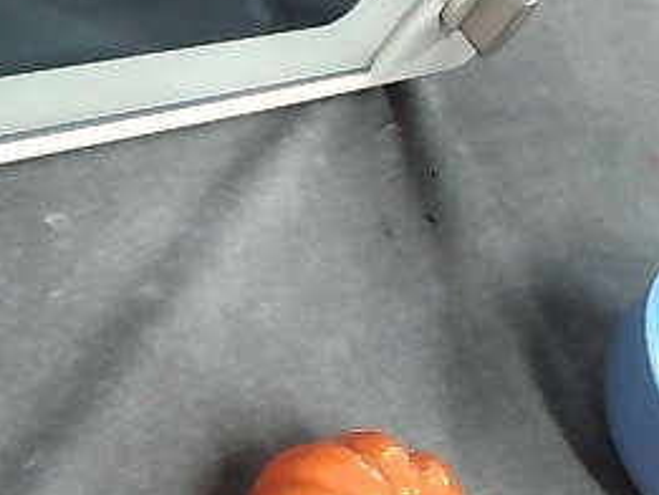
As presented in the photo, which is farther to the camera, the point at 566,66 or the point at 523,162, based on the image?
the point at 566,66

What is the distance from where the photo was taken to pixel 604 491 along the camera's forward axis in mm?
469

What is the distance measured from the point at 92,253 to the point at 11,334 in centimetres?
4.9

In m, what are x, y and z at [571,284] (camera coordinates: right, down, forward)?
(0.107, 0.017, 0.528)

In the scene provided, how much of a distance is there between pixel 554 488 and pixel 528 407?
0.035m

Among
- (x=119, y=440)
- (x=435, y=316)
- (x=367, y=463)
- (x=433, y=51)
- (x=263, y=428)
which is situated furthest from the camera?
(x=433, y=51)

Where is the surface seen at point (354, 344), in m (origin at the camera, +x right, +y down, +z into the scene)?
(0.010, 0.038, 0.449)

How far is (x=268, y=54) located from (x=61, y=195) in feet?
0.313

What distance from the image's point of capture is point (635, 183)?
1.947 ft

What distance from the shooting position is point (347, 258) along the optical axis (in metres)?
0.471

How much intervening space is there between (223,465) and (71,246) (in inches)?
3.82

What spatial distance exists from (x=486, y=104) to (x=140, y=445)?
0.273 m

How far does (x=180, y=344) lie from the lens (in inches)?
16.10

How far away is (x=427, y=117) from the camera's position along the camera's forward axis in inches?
21.47

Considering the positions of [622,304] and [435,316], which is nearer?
[435,316]

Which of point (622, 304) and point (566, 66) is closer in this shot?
point (622, 304)

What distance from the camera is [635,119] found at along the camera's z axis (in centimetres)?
62.3

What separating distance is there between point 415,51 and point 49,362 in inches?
8.70

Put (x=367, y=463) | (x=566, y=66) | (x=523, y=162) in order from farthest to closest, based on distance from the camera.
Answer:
(x=566, y=66) > (x=523, y=162) > (x=367, y=463)

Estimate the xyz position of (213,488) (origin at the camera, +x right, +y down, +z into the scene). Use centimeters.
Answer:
(-3.9, 8.2, 38.3)

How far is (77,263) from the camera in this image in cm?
40.6

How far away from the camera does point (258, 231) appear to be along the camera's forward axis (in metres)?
0.457

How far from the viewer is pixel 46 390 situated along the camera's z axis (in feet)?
1.222
